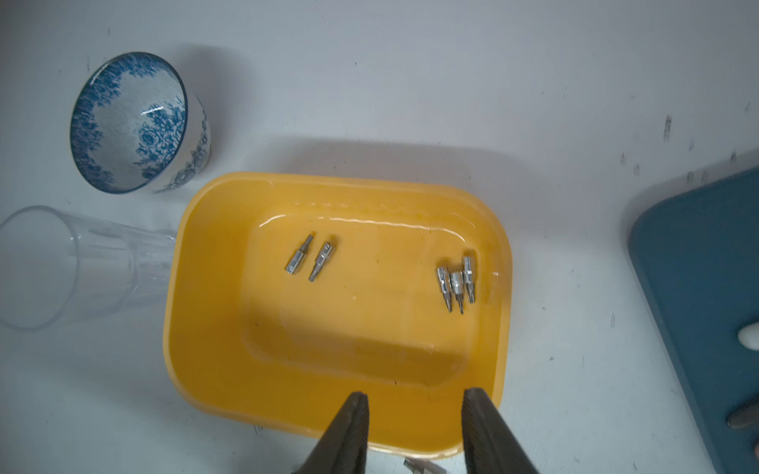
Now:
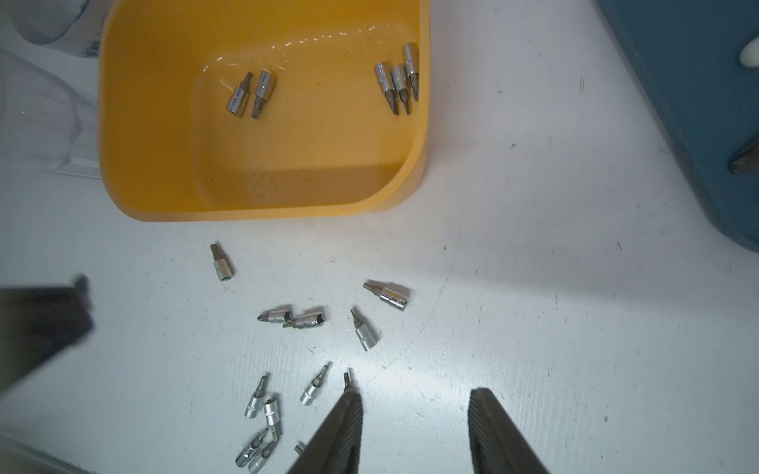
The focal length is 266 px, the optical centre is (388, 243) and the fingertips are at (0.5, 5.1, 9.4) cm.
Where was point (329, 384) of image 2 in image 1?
out of view
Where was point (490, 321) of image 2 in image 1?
out of view
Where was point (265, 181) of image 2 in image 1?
[315, 342]
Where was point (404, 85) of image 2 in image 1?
[461, 290]
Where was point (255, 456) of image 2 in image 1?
out of view
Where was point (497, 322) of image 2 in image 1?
out of view
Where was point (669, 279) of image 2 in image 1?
out of view
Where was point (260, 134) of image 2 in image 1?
[314, 295]
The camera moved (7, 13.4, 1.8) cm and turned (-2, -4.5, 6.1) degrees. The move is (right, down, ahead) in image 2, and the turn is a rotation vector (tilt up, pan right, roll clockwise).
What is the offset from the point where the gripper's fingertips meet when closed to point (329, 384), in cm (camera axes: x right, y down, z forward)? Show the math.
Match in image 1: out of view, so can't triangulate
Depth by eye ≈ 21.9 cm
Right of the camera ≈ -5.0 cm
Down from the camera ≈ 10.8 cm
Offset = (right, down, depth) − fingertips = (-5.0, 10.8, 21.9) − (0.5, 5.1, 9.4) = (-5.5, 5.7, 12.5) cm
Would the fingertips close on that exact spot? no
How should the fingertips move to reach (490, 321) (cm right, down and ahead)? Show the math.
Match in image 1: out of view, so can't triangulate
Depth by eye ≈ 19.4 cm
Right of the camera ≈ 7.4 cm
Down from the camera ≈ 5.3 cm
Offset = (right, down, depth) − fingertips = (7.4, 5.3, 19.4) − (0.5, 5.1, 9.4) = (6.9, 0.2, 10.0) cm
Would the fingertips close on that exact spot? no
